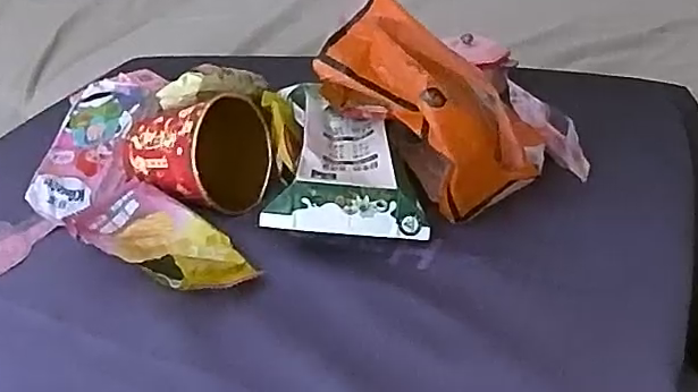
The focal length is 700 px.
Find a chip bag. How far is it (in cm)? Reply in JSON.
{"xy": [462, 139], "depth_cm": 35.1}
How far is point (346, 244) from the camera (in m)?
0.383
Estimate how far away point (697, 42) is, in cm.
71.5
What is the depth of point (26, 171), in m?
0.501
